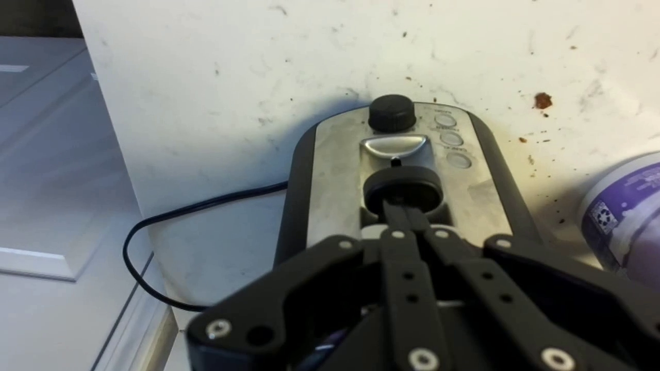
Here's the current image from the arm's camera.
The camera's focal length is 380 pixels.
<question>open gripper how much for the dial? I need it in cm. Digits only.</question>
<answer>2.6</answer>
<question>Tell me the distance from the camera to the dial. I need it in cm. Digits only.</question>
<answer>21.4</answer>
